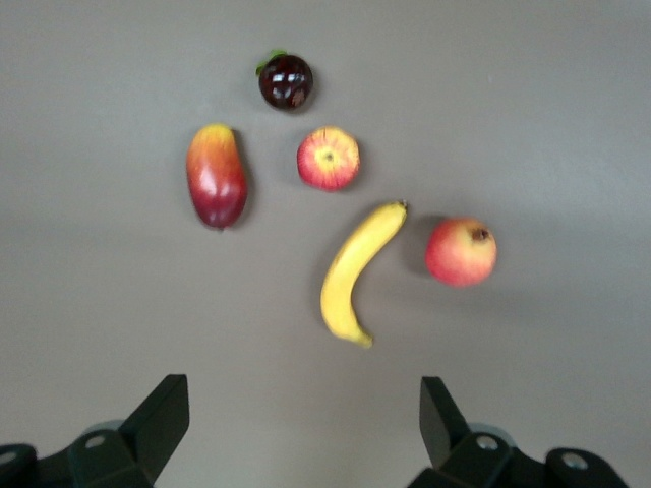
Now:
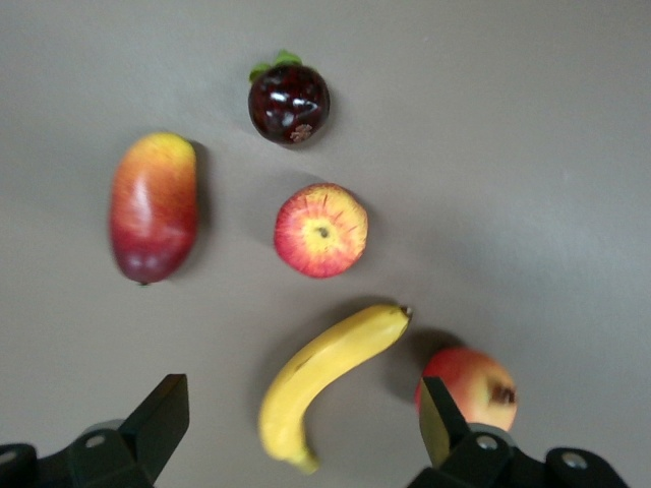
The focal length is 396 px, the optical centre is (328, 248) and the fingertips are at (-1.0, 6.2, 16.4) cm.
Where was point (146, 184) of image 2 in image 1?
[208, 159]
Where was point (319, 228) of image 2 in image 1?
[326, 156]
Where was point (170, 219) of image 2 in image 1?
[228, 178]
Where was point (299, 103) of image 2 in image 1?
[292, 79]
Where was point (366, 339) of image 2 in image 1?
[380, 229]
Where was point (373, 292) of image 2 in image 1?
[377, 197]
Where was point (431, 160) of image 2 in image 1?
[392, 94]
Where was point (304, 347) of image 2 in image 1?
[339, 249]
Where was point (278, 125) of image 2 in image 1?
[282, 97]
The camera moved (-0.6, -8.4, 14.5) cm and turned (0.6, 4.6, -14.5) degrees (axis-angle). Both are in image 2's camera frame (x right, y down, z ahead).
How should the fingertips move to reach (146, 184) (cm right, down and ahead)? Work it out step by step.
Same point in image 1: (208, 159)
Lens distortion: small
Without the rotation = (208, 159) rotated by (-0.6, -4.6, 14.5) degrees = (200, 129)
Parallax in y = 129 - 184 = -55 px
Pixels from centre = 129 - 248 = -119 px
Depth = (focal length · move down - pixels from centre · move ahead) / parallax = (396 · (-8.4) - (-119) · 14.5) / (-55) = (-3326.4 - (-1725.5)) / (-55) = -1600.9 / (-55) = 29.1 cm
Right of the camera = (x - centre x) · depth / focal length = (146 - 328) · 29.1 / 396 = -13.4 cm
Down from the camera = (y - centre y) · depth / focal length = (184 - 248) · 29.1 / 396 = -4.7 cm
Offset = (right, down, depth) - fingertips = (-13.4, -4.7, 29.1) - (-1.0, 6.2, 16.4) = (-12.4, -10.9, 12.7) cm
If I closed now, would that point be between the fingertips? no
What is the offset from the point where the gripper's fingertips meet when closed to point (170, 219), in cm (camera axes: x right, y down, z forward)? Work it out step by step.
Same point in image 1: (228, 178)
Lens distortion: small
Without the rotation = (228, 178) rotated by (-0.6, -4.6, 14.5) degrees = (215, 153)
Parallax in y = 153 - 219 = -66 px
Pixels from centre = 153 - 248 = -95 px
Depth = (focal length · move down - pixels from centre · move ahead) / parallax = (396 · (-8.4) - (-95) · 14.5) / (-66) = (-3326.4 - (-1377.5)) / (-66) = -1948.9 / (-66) = 29.5 cm
Right of the camera = (x - centre x) · depth / focal length = (170 - 328) · 29.5 / 396 = -11.8 cm
Down from the camera = (y - centre y) · depth / focal length = (219 - 248) · 29.5 / 396 = -2.2 cm
Offset = (right, down, depth) - fingertips = (-11.8, -2.2, 29.5) - (-1.0, 6.2, 16.4) = (-10.8, -8.4, 13.1) cm
If I closed now, would that point be between the fingertips? no
